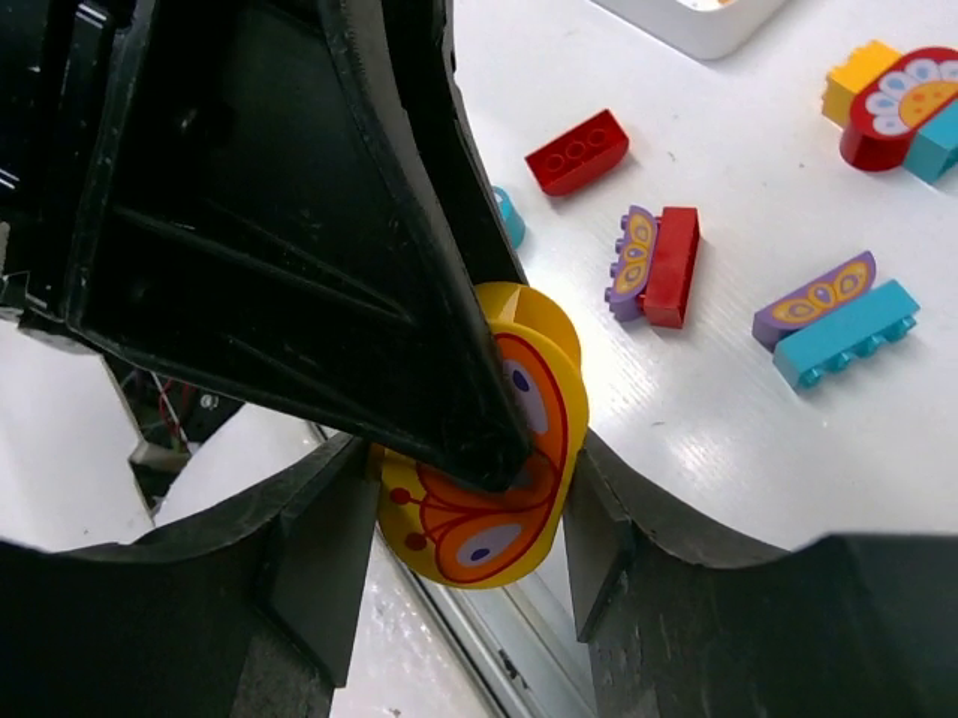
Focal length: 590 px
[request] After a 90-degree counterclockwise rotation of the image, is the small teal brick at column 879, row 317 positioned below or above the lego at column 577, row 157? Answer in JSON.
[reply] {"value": "above"}
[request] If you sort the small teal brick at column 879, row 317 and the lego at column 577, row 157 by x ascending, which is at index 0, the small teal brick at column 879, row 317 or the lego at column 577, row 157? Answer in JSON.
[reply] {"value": "the lego"}
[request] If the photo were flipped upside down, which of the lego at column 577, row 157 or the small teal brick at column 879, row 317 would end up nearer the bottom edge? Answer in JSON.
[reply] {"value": "the lego"}
